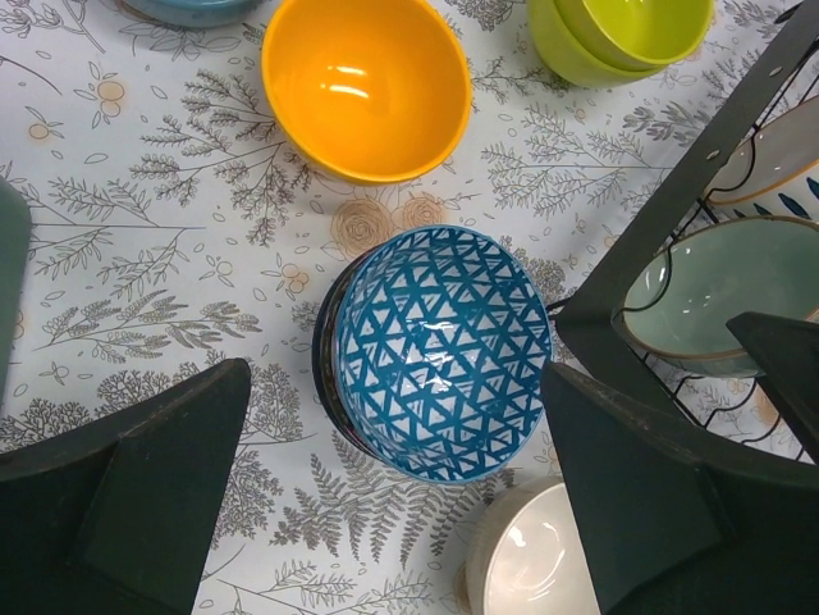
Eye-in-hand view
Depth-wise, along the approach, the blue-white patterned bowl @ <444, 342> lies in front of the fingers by 0.084 m.
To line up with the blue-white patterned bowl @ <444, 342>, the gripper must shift right.
